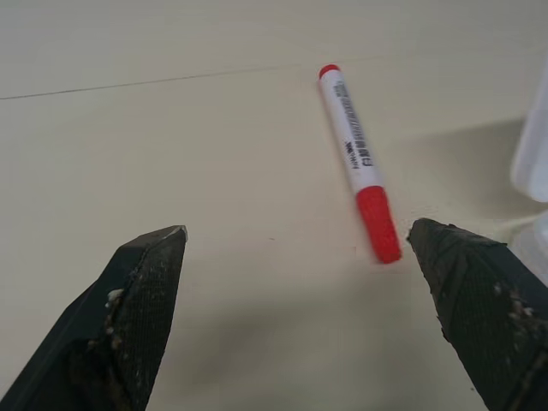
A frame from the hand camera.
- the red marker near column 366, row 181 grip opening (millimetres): 13
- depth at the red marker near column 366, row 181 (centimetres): 15.9
